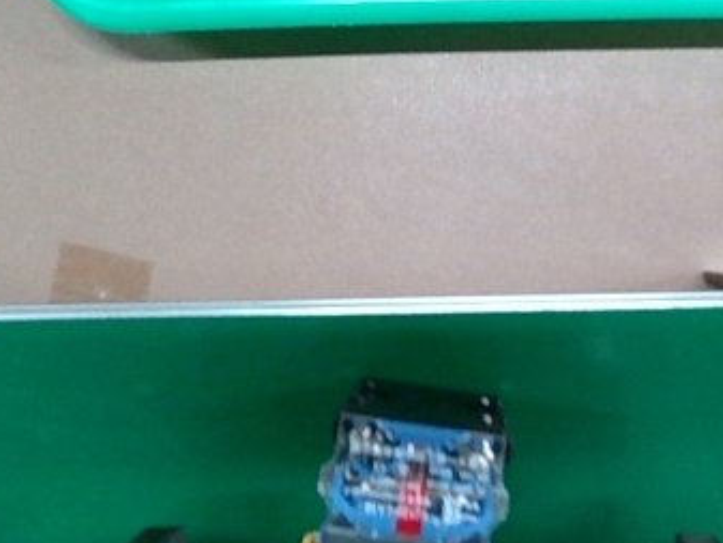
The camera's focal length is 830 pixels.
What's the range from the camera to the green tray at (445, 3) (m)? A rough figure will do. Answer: 0.23 metres
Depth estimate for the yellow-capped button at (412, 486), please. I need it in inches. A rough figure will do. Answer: 6 inches
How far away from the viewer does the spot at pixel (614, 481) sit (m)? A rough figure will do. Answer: 0.18 metres
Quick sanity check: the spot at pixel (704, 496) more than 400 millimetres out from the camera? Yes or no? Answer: no
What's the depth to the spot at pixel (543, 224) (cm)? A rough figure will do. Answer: 25 centimetres
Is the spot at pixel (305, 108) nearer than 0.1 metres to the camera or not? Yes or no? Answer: no
